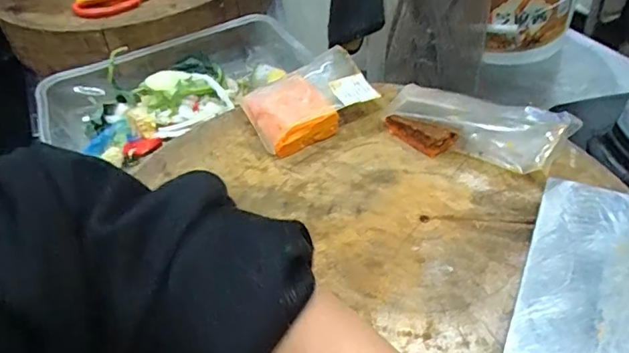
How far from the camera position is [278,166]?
50.3cm

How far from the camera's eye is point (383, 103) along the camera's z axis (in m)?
0.533

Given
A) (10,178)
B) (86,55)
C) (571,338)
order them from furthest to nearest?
1. (86,55)
2. (571,338)
3. (10,178)

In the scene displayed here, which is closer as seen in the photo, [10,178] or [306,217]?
[10,178]

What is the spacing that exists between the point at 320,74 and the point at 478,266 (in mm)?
248

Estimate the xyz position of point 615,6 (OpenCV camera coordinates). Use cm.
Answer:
(99.9, -56.6, 174.3)

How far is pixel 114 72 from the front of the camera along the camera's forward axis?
73.4 cm

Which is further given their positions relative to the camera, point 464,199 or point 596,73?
point 596,73

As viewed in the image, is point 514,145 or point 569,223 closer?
point 569,223

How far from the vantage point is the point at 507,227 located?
0.419m

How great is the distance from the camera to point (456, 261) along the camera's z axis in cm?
40.2

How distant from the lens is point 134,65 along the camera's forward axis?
0.737 m

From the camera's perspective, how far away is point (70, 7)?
0.760 meters

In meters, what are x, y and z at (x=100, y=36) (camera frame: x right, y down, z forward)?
(-0.309, -0.202, 0.756)

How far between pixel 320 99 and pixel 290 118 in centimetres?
3.6

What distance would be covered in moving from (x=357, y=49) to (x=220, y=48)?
0.792 feet

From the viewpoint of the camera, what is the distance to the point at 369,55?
25.00 inches

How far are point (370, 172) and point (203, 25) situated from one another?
0.395 m

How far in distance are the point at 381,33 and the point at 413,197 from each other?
0.249 meters

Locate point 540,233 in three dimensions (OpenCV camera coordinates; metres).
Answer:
(0.171, 0.043, 0.397)

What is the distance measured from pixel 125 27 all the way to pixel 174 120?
0.517 ft

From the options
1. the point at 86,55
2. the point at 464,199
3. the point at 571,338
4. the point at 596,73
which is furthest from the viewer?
the point at 86,55

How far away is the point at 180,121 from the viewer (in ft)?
2.281
